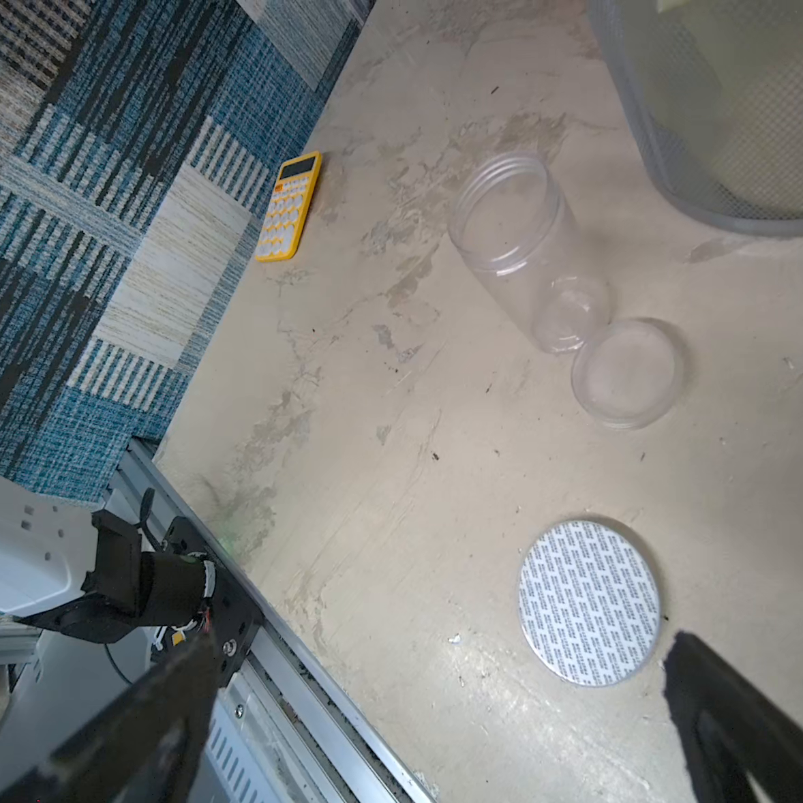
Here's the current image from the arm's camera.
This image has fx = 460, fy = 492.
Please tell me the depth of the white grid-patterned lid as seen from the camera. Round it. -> Maybe 27 centimeters.
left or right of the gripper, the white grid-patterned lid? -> The white grid-patterned lid? right.
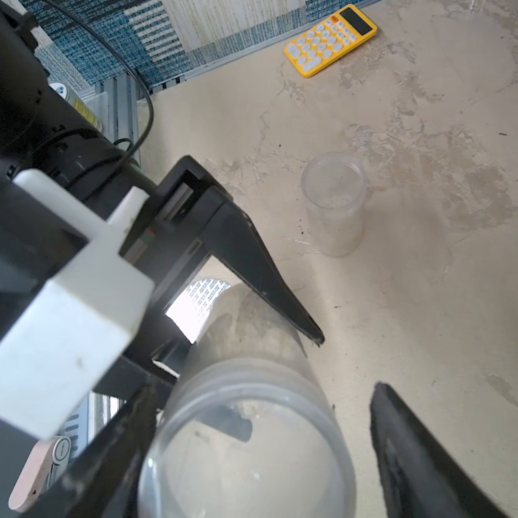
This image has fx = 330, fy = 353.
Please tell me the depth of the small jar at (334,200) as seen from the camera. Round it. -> Maybe 32 centimeters.
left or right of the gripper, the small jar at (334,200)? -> The small jar at (334,200)? right.
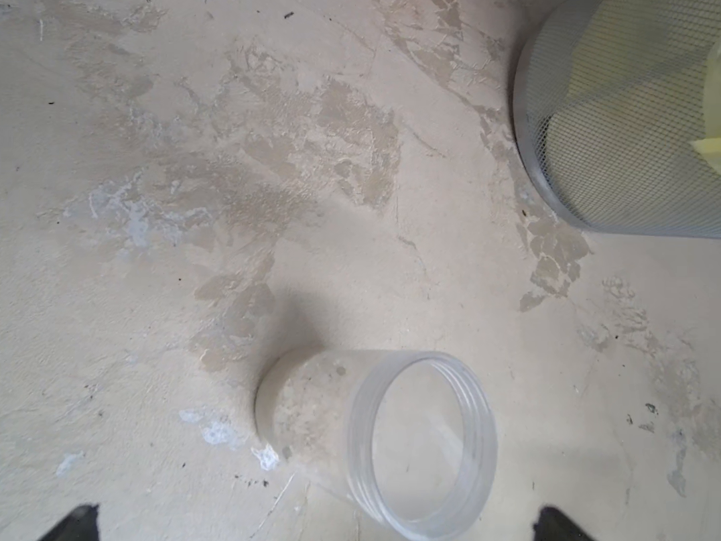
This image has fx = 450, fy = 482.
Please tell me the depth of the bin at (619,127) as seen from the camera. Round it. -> Maybe 33 centimeters.
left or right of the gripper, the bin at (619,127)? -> The bin at (619,127)? right.
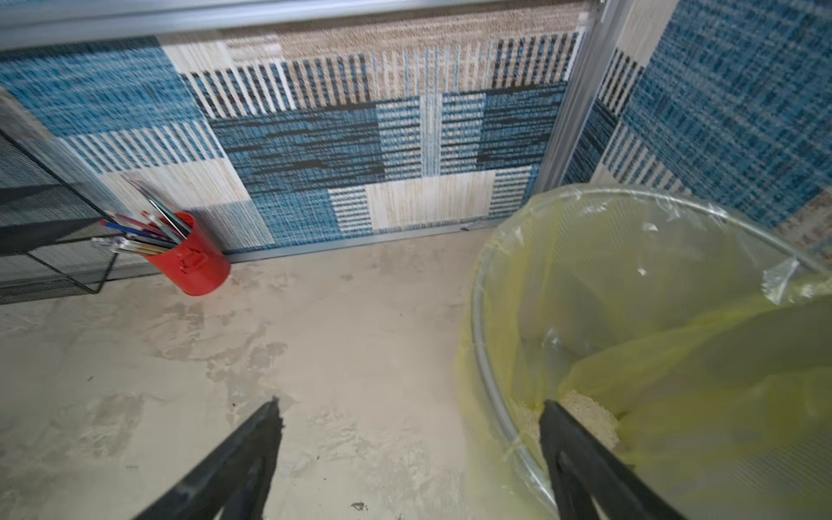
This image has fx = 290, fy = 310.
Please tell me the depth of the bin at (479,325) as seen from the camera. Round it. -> Maybe 19 centimeters.
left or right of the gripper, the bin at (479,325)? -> The bin at (479,325)? right.
